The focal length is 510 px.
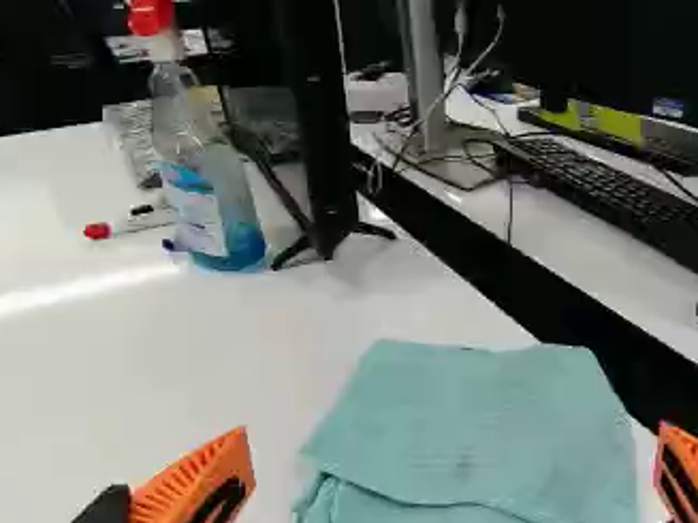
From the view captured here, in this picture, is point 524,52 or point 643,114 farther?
point 524,52

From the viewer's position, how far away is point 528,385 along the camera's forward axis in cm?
35.7

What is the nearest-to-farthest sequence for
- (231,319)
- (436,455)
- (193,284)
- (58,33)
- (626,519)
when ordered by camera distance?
(626,519), (436,455), (231,319), (193,284), (58,33)

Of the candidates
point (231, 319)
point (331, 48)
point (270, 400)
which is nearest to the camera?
point (270, 400)

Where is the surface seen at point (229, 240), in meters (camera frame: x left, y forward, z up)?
(0.127, 0.601, 0.020)

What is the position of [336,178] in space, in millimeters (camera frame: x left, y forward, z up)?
(10, 533, 81)

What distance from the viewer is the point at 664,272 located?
52.0cm

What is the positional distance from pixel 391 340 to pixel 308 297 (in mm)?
139

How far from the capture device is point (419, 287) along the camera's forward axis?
21.83 inches

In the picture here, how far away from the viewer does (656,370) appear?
0.431 m

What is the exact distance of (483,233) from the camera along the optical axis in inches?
25.39

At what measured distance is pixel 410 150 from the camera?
89.1 cm

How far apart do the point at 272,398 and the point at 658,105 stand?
517 mm

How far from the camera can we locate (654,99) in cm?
55.2

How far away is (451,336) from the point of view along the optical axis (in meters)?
0.476

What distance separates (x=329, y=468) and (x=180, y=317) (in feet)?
0.902

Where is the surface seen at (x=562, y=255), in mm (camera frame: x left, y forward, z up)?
(-249, 573, 9)

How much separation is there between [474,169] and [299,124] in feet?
1.303

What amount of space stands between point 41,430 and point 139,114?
2.672 feet

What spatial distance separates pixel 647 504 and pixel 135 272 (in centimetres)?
57.5

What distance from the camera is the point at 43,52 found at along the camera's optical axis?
4.950 ft

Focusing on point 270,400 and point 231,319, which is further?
point 231,319

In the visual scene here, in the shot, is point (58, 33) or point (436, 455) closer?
point (436, 455)
